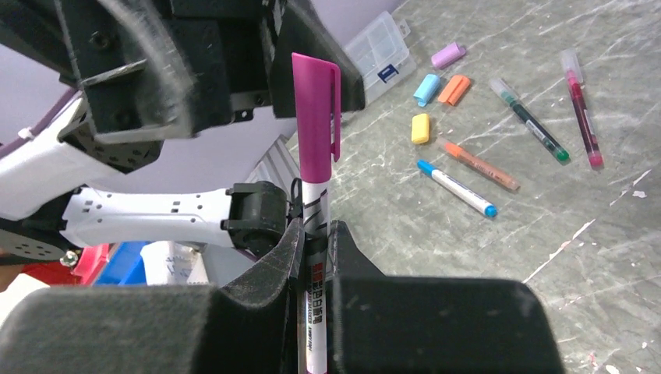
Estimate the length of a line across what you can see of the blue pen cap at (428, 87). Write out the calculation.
Real span ≈ 4.5 cm
Opposite edges: (418, 103), (437, 75)
Apparent span = √((437 - 418)² + (103 - 75)²) = 34 px
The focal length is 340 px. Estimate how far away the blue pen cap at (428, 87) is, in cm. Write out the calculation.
Distance from the camera = focal length · real span / apparent span = 340 · 4.5 / 34 = 45.0 cm
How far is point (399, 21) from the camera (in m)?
0.61
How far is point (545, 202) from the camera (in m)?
0.33
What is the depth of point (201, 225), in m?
0.41
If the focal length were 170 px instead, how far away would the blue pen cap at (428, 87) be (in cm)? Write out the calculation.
Distance from the camera = focal length · real span / apparent span = 170 · 4.5 / 34 = 22.5 cm
